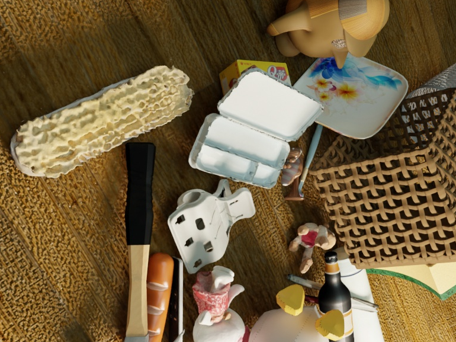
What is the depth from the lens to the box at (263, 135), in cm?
88.0
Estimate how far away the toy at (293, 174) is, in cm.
99.0
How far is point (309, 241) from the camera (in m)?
0.978
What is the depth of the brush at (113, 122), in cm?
76.3
